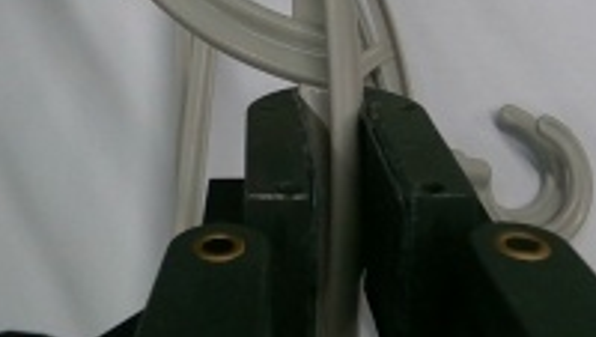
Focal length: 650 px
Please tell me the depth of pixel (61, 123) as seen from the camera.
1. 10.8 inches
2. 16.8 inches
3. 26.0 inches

1

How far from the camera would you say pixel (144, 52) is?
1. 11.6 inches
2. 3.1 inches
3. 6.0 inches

1

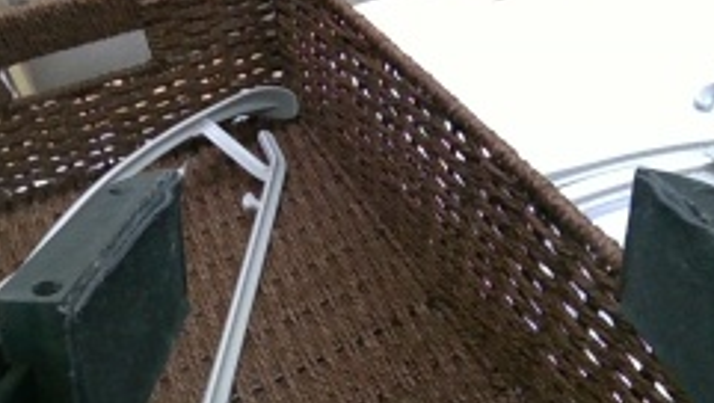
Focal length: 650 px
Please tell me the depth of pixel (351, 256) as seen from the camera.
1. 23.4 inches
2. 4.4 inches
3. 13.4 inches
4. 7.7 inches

3

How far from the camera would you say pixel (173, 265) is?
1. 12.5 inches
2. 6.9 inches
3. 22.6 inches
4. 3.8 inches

4

